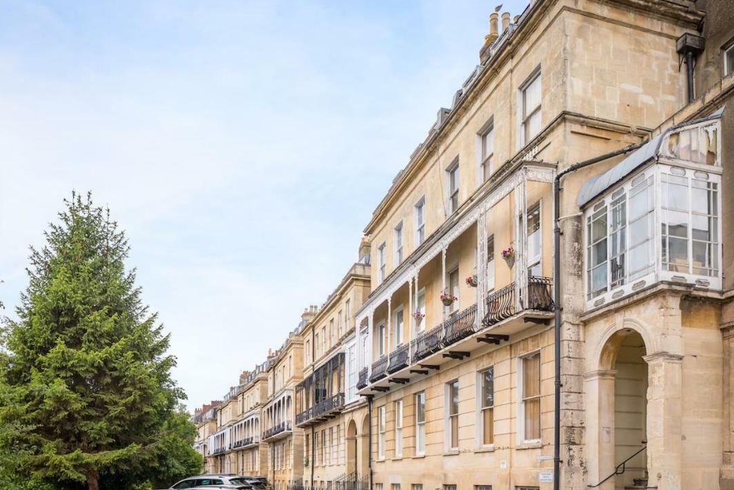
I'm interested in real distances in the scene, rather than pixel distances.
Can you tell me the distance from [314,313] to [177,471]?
3701 centimetres

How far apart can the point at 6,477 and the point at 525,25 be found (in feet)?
55.9

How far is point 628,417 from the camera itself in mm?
17836

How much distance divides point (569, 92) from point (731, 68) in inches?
164

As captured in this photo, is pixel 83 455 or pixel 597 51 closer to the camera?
pixel 597 51

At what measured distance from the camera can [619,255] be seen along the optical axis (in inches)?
652

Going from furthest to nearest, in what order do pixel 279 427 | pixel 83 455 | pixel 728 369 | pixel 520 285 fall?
pixel 279 427 → pixel 83 455 → pixel 520 285 → pixel 728 369

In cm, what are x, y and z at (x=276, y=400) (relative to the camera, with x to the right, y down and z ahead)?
(-780, 1338, 6929)

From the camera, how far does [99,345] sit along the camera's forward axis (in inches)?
1064

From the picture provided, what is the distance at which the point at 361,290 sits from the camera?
44833 millimetres

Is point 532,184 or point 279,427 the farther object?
point 279,427

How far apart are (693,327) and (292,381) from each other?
166 feet

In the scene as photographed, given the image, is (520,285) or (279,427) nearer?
(520,285)

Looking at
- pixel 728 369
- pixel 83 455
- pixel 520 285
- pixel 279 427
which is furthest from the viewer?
pixel 279 427

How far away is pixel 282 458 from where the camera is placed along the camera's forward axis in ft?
223

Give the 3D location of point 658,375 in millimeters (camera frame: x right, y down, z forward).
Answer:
(5377, 2398, 14871)

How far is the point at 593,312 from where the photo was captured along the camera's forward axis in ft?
56.8

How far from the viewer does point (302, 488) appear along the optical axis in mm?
53984

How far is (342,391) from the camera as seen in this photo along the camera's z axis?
44.5 m

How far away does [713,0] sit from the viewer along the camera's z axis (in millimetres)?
19947

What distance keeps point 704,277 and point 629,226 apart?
1.72 meters

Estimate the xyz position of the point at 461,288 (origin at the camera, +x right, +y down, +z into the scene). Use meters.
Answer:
(2.89, 1.33, 24.62)

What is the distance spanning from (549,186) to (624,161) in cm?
269
